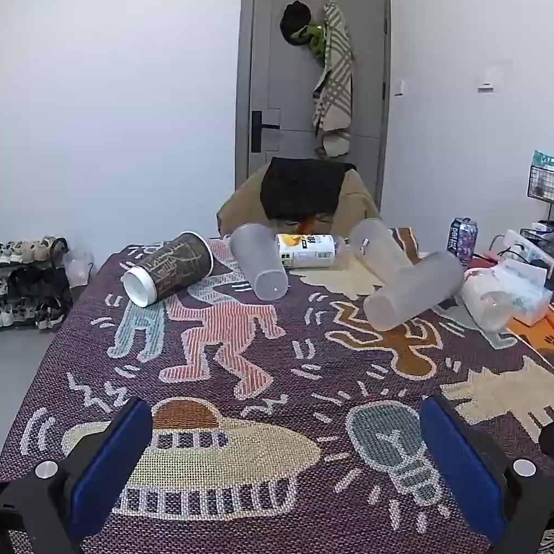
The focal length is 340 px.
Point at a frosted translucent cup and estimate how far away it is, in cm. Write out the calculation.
Location: (259, 261)
Endpoints: (239, 268), (280, 256)
Size in the image = √((280 − 239)² + (268 − 256)²) = 43 px
True size ≈ 7.0 cm
Depth = focal length × true size ÷ size in the image = 340 × 7.0 ÷ 43 = 55.3 cm
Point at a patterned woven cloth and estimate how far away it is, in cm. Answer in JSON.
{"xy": [285, 546], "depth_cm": 19.5}
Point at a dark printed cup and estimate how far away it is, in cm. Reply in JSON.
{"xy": [170, 275], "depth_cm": 48.9}
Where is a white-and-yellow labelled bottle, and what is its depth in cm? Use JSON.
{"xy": [307, 250], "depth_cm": 61.1}
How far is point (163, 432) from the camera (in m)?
0.28
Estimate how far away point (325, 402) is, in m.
0.33
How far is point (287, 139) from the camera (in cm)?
173.1
